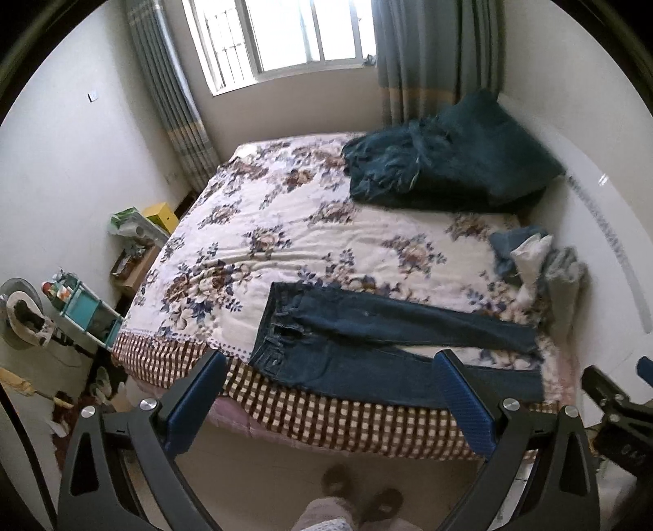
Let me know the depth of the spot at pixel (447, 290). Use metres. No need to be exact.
0.84m
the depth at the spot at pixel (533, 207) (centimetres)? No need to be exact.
97cm
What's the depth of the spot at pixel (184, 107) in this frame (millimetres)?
1717mm
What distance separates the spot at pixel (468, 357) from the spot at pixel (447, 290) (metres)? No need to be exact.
0.27m
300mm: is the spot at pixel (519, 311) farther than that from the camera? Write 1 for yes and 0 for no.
1
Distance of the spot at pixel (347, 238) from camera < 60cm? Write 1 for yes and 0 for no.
0
